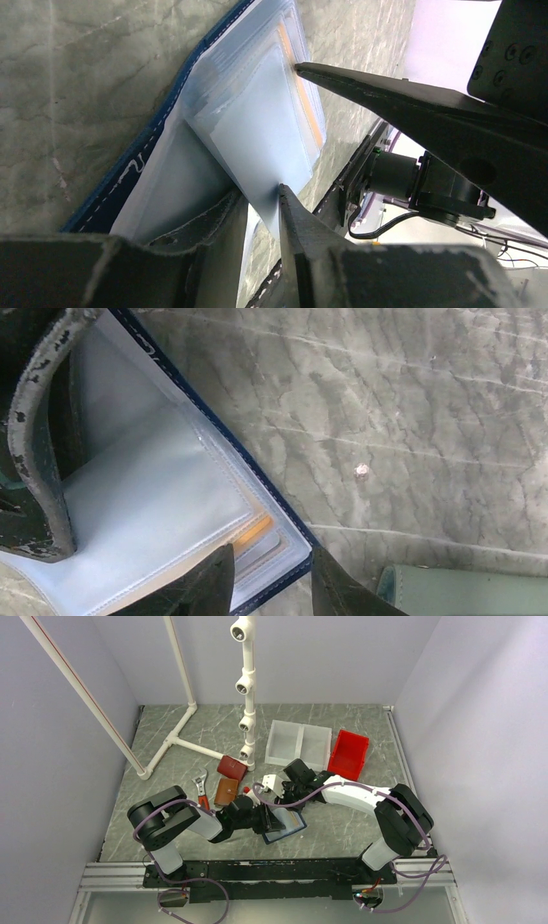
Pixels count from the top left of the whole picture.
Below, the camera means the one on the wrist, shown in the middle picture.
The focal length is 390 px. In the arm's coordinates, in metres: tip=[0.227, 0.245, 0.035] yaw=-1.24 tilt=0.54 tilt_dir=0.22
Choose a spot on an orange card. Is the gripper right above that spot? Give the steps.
Orange card: at (256, 531)
Spot straight below the gripper: (268, 537)
Gap right in the image ≈ -0.005 m
Gap up in the image ≈ 0.005 m
Image right, in the arm's axes = (cos(yaw), sin(yaw)) = (cos(-1.24), sin(-1.24)) = (0.325, -0.946)
Image up, in the arm's axes = (-sin(yaw), cos(yaw)) = (0.946, 0.325)
Move = gap right × image right + gap up × image up = -0.005 × (0.325, -0.946) + 0.005 × (0.946, 0.325) = (0.003, 0.006) m
Goal = tip + move = (0.227, 0.245) + (0.003, 0.006) = (0.230, 0.251) m
Distance to move = √(0.003² + 0.006²) = 0.007 m
Lined up (within 0.02 m)? 0.007 < 0.02, so yes
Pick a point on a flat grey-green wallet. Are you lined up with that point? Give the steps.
Flat grey-green wallet: at (488, 596)
Spot straight below the gripper: (268, 537)
Gap right in the image ≈ 0.100 m
Gap up in the image ≈ -0.031 m
Image right, in the arm's axes = (cos(yaw), sin(yaw)) = (cos(-1.24), sin(-1.24)) = (0.325, -0.946)
Image up, in the arm's axes = (-sin(yaw), cos(yaw)) = (0.946, 0.325)
Move = gap right × image right + gap up × image up = 0.100 × (0.325, -0.946) + (-0.031) × (0.946, 0.325) = (0.003, -0.105) m
Goal = tip + move = (0.227, 0.245) + (0.003, -0.105) = (0.230, 0.140) m
Distance to move = √(0.003² + (-0.105)²) = 0.105 m
Lined up (within 0.02 m)? 0.105 ≥ 0.02, so no
